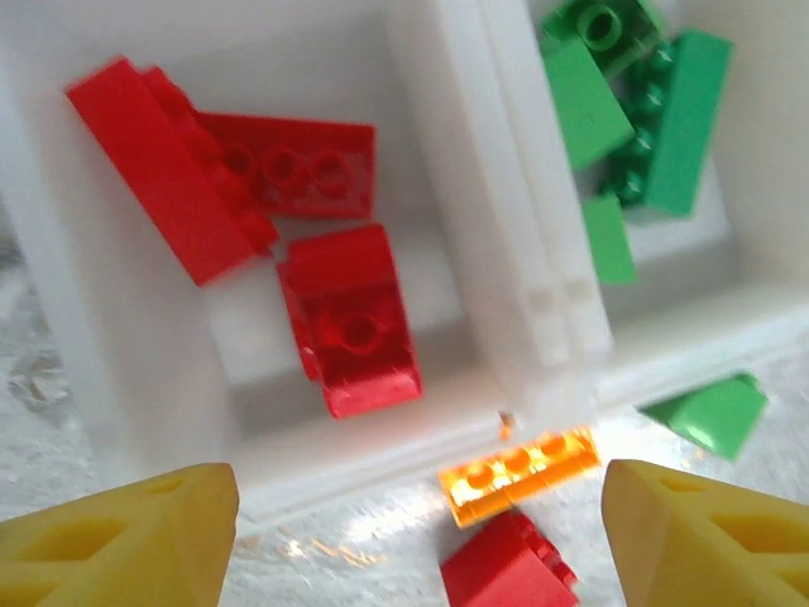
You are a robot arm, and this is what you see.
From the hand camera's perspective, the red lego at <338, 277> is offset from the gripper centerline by 1.3 cm up.
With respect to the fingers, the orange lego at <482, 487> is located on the right.
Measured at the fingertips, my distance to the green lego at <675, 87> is 16.2 cm.
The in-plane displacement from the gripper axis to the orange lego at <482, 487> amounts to 2.7 cm right and 8.0 cm down.
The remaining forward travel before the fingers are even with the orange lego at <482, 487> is 7.9 cm.
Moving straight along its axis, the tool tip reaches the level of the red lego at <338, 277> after 7.3 cm.
